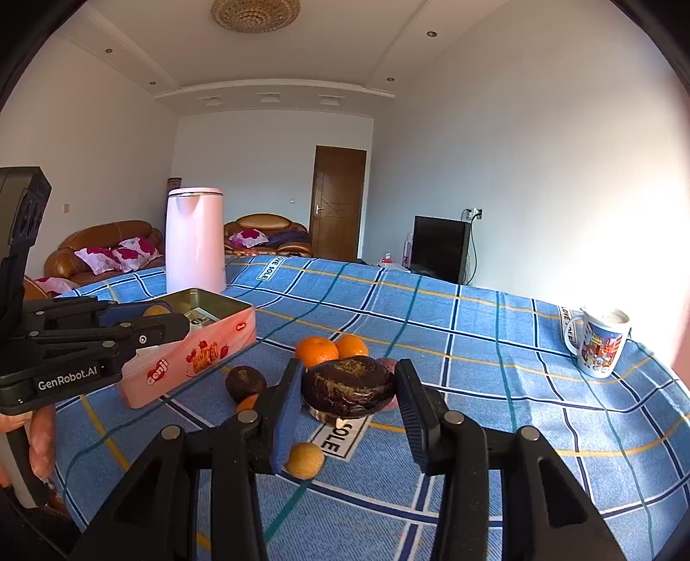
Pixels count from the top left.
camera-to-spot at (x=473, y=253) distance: 166.1 centimetres
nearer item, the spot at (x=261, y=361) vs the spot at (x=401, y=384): the spot at (x=401, y=384)
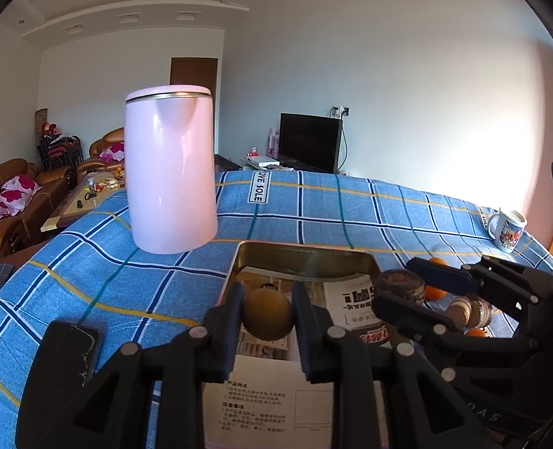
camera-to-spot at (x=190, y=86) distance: 22.0 centimetres
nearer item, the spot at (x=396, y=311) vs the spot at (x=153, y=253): the spot at (x=396, y=311)
